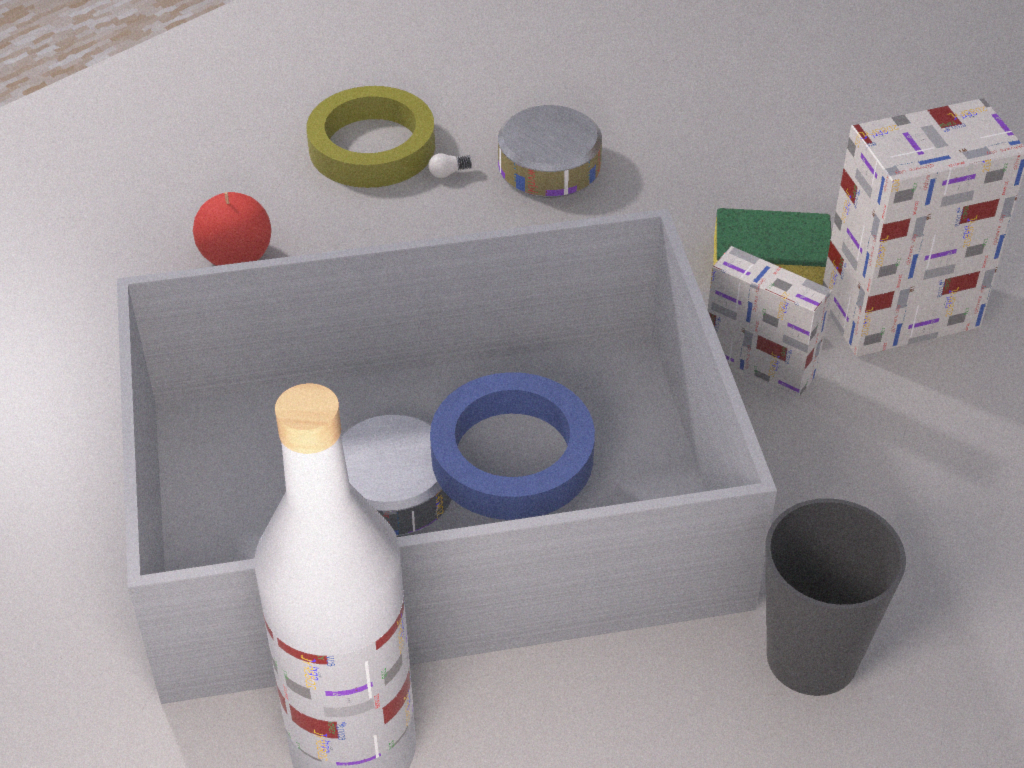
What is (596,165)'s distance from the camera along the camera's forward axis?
136.0 centimetres

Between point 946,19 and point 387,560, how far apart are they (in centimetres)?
91.7

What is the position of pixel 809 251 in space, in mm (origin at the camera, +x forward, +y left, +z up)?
(1266, -225, 100)

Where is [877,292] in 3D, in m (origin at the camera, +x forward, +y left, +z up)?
(1.188, -0.260, 0.065)

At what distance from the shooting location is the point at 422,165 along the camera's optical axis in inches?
54.40

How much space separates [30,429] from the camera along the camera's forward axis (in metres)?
1.188

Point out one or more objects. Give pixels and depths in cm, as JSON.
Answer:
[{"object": "bulb", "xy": [448, 164], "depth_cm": 136.5}]

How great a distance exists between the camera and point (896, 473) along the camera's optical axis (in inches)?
45.52

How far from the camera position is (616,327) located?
1232mm

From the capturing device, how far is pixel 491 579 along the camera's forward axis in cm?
100.1

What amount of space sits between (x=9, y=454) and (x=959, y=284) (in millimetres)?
688

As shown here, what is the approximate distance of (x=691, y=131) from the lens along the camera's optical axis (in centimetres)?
141.9

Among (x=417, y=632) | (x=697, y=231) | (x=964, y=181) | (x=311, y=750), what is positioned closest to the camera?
(x=311, y=750)

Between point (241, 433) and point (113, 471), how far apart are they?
0.092 metres

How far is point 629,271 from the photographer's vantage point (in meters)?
1.193

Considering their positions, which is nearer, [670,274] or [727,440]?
[727,440]

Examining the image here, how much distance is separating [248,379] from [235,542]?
5.49 inches

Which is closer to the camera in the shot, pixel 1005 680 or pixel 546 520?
pixel 546 520
